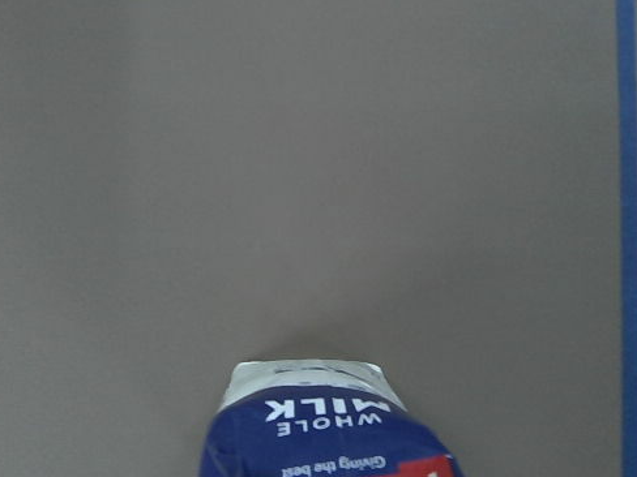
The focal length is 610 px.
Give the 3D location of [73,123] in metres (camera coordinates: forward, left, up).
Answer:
(0.323, 0.132, 0.062)

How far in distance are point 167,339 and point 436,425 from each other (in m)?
0.149

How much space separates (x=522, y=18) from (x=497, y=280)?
14.7 centimetres

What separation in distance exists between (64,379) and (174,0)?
0.213 metres

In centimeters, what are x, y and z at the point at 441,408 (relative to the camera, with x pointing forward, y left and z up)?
(32.3, -6.5, -9.0)

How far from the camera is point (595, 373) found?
0.329 m

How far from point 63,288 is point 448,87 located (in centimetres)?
23.4

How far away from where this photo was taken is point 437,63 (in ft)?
1.108

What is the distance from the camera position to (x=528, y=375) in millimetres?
327

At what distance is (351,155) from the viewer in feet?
1.086

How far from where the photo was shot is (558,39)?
0.343 metres

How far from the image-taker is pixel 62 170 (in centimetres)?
32.1

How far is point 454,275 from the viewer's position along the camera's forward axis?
0.329 meters

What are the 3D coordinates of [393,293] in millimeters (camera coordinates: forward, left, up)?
(327, -40, -30)

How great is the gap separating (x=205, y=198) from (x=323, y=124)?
0.075 m

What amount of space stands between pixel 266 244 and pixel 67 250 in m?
0.106

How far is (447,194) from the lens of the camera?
332mm

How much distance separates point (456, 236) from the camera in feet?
1.086
